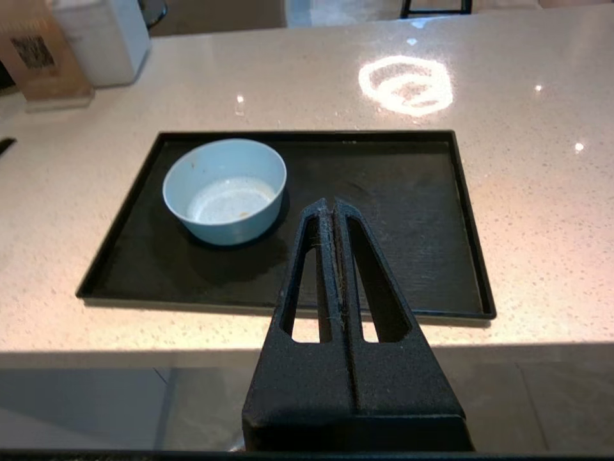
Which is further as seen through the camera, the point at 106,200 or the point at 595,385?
the point at 595,385

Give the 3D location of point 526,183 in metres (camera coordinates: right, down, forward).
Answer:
(0.245, -0.053, 0.472)

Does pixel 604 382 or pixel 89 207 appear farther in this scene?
pixel 604 382

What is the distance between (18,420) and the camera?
0.56 meters

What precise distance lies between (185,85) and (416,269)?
1.524 feet

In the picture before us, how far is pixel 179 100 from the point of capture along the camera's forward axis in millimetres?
611

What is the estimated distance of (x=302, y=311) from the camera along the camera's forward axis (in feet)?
1.18

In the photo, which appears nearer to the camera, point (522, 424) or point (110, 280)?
point (110, 280)

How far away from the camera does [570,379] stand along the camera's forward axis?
3.743ft

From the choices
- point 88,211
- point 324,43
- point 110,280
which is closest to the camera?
point 110,280

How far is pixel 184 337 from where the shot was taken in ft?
1.18

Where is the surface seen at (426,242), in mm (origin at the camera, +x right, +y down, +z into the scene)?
(117, 12, 411)

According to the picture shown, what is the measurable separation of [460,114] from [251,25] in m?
1.89

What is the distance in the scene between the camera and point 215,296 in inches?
14.77

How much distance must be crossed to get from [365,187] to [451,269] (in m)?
0.13

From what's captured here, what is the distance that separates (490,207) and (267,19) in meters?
2.00

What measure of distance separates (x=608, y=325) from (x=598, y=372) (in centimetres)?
100.4

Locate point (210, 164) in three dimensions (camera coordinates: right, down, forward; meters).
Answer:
(-0.106, -0.072, 0.453)

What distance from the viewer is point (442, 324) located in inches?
14.22

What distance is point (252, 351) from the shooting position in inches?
13.85

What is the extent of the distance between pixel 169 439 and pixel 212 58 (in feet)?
3.18

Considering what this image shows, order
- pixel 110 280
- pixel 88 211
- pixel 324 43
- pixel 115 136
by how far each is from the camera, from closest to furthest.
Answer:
pixel 110 280
pixel 88 211
pixel 115 136
pixel 324 43

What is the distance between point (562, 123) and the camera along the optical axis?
1.773 ft
